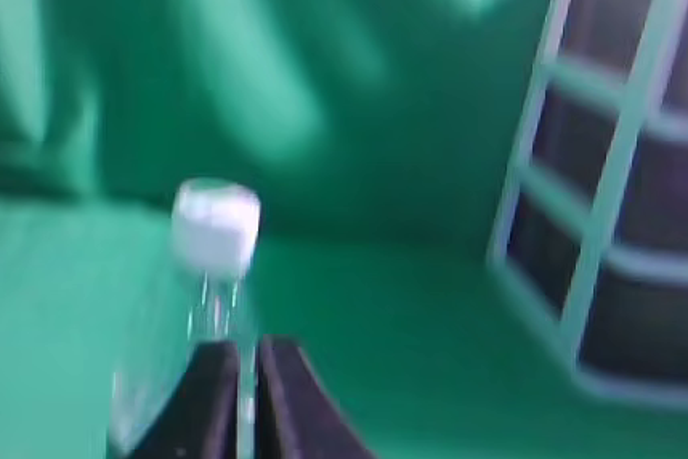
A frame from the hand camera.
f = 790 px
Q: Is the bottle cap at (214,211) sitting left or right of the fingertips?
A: To reach the bottle cap at (214,211), the hand has to go left.
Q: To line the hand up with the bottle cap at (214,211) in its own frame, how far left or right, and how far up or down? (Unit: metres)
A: To line the gripper up with the bottle cap at (214,211) in its own frame, it should move 0.01 m left and 0.03 m down.
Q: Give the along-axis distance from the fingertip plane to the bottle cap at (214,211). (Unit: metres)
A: Projected onto the approach axis, the distance from the fingertips to the bottle cap at (214,211) comes to 0.15 m.
